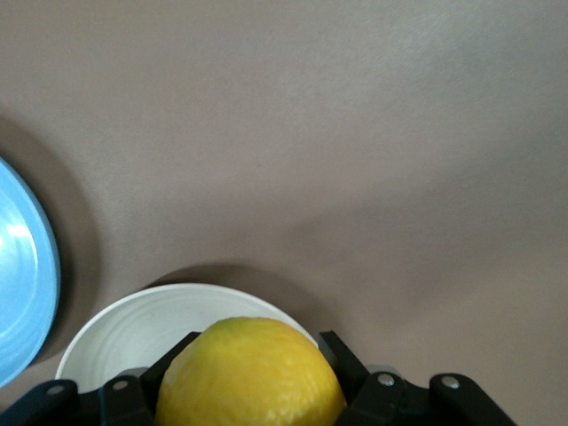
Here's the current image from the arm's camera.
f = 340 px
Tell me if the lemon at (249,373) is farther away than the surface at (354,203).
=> no
